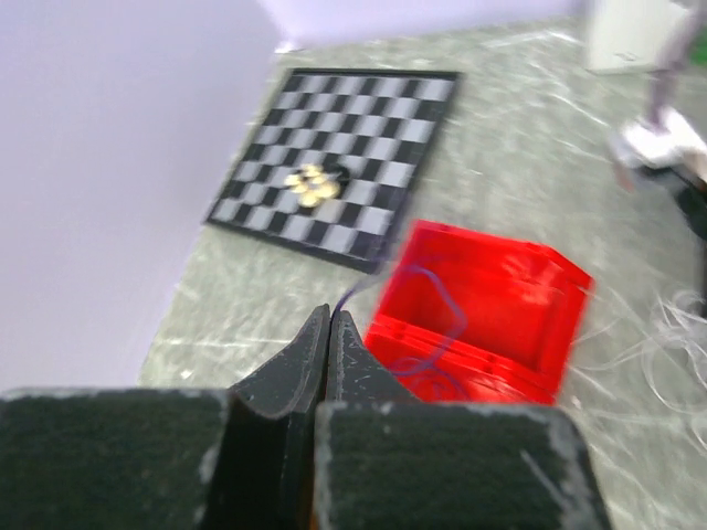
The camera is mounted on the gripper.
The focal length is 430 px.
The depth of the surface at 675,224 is 17.0 inches.
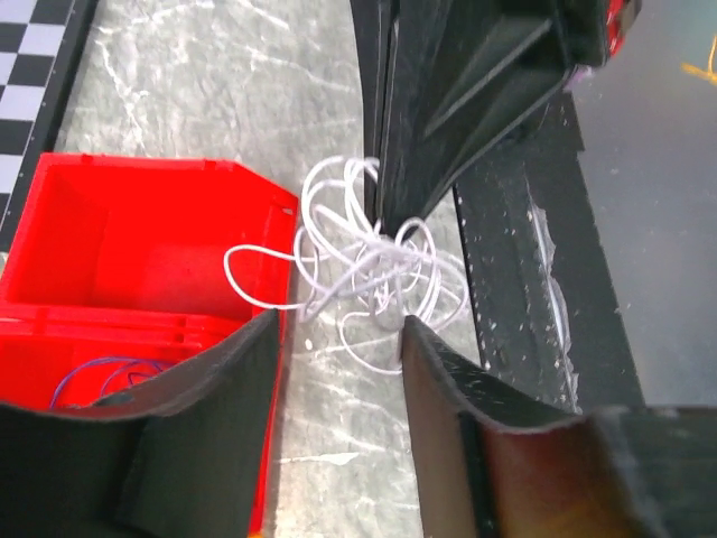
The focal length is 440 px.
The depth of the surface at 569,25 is 5.0 inches.
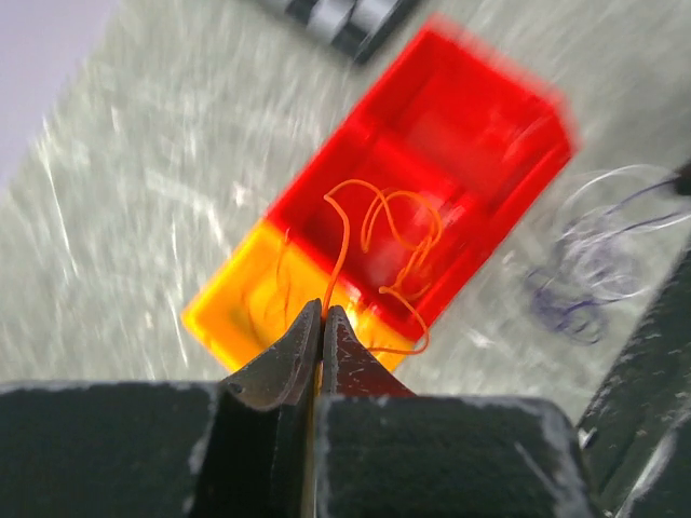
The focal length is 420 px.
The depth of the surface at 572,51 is 17.0 inches.
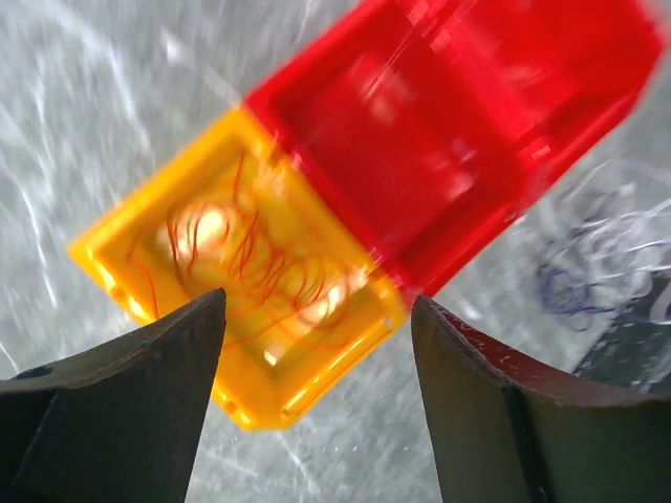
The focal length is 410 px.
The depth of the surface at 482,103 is 9.7 inches.
